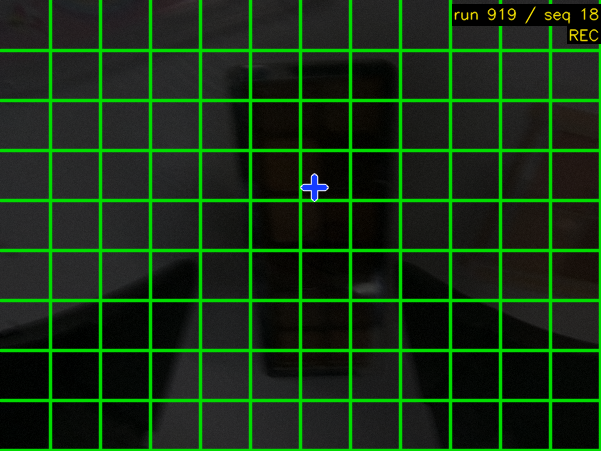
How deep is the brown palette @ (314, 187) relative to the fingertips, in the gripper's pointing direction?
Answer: Still 0.5 inches.
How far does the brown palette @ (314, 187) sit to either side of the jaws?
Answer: Approximately 0.3 inches right.
